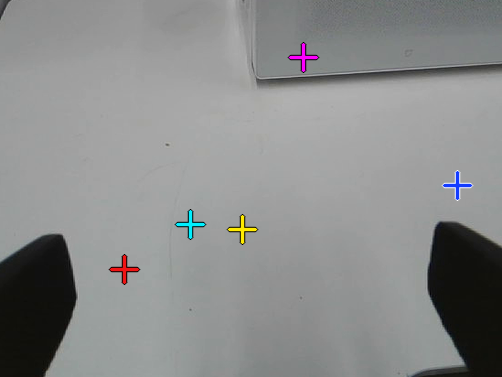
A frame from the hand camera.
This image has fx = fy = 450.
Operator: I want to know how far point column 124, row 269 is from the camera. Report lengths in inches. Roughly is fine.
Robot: The depth is 16 in.
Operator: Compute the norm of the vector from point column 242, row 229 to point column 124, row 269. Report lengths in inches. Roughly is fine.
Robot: The distance is about 4 in.
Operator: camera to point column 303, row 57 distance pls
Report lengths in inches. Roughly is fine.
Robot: 20 in.
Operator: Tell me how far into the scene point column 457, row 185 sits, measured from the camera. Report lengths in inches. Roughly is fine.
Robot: About 18 in.
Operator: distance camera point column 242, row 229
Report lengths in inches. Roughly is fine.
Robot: Roughly 17 in.
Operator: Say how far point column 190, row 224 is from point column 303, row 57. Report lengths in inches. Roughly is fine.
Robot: Approximately 9 in.
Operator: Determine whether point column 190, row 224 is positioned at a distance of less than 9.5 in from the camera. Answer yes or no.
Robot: No.
